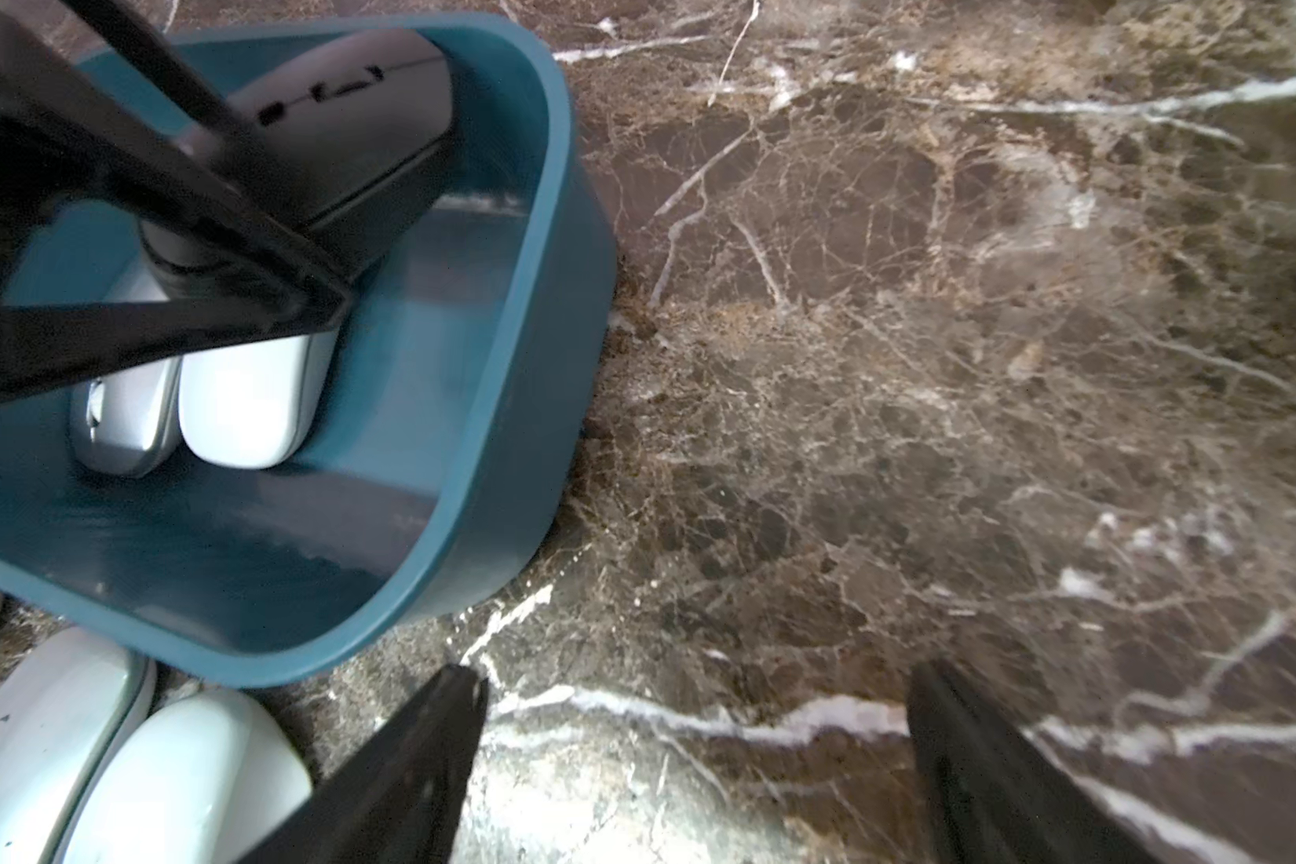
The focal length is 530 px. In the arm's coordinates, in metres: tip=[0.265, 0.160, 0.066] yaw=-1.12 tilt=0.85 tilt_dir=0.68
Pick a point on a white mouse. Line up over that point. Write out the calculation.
White mouse: pixel (250, 388)
Spot straight below the gripper: (739, 665)
Error right in the picture ≈ -0.171 m
Error up in the picture ≈ 0.081 m
Picture right, in the arm's axes = (cos(yaw), sin(yaw)) = (cos(-1.12), sin(-1.12)) = (0.436, -0.900)
Picture up, in the arm's axes = (-sin(yaw), cos(yaw)) = (0.900, 0.436)
Move = error right × picture right + error up × picture up = -0.171 × (0.436, -0.900) + 0.081 × (0.900, 0.436) = (-0.002, 0.189) m
New position = tip + move = (0.265, 0.160) + (-0.002, 0.189) = (0.263, 0.349) m
Distance to move = √((-0.002)² + 0.189²) = 0.189 m
Lined up to begin with (within 0.02 m)? 0.189 ≥ 0.02, so no
